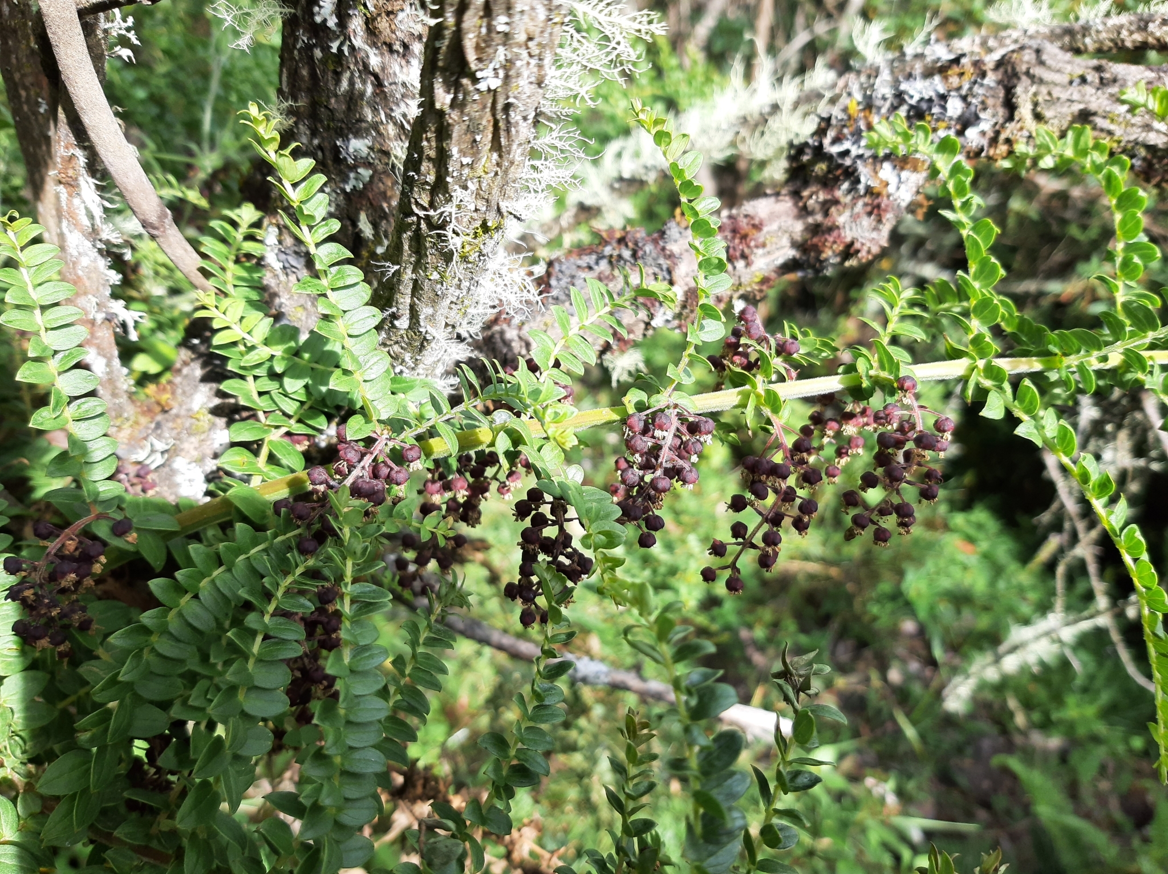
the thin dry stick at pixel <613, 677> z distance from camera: 58 centimetres.
